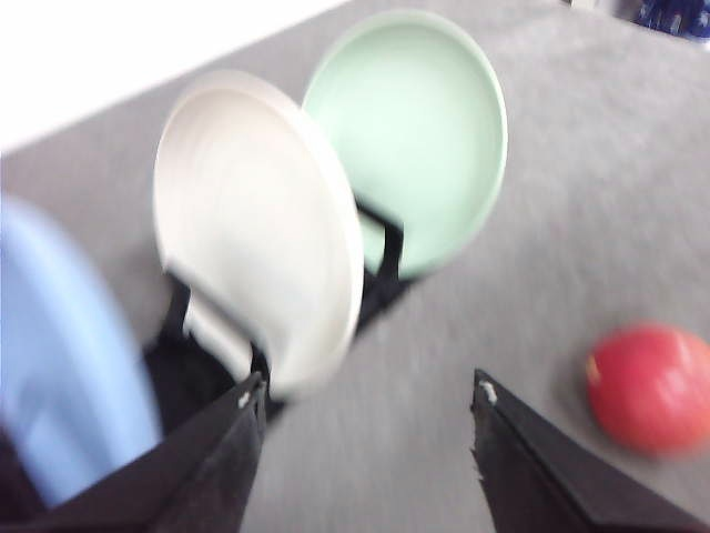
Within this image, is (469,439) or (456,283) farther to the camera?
(456,283)

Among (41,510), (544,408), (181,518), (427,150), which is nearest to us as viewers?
(181,518)

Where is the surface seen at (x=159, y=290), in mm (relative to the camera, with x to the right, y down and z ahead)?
(-186, 22, 448)

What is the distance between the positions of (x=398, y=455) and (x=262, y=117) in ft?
0.794

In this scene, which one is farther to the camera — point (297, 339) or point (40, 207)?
point (40, 207)

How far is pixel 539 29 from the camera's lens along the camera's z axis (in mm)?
780

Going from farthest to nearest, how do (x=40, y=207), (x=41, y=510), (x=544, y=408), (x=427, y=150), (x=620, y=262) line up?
1. (x=40, y=207)
2. (x=620, y=262)
3. (x=427, y=150)
4. (x=544, y=408)
5. (x=41, y=510)

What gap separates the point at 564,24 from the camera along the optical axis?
0.791 meters

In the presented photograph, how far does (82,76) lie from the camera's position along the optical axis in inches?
23.93

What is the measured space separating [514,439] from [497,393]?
0.058 ft

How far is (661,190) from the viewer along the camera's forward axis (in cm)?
52.9

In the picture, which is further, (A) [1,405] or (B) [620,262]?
(B) [620,262]

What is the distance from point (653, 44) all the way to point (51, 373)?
847mm

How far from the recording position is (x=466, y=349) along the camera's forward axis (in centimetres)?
40.4

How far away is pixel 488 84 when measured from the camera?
1.244ft

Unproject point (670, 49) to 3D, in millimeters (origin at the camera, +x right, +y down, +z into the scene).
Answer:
(438, -315, 735)

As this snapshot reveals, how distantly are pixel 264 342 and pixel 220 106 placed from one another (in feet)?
0.531

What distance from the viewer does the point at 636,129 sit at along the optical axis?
60.2 centimetres

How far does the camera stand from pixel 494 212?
0.510m

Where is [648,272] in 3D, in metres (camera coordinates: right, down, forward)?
(0.251, 0.006, 0.456)

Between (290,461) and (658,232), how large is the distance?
39.9 centimetres

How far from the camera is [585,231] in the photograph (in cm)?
49.1

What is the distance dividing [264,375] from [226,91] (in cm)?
18.7
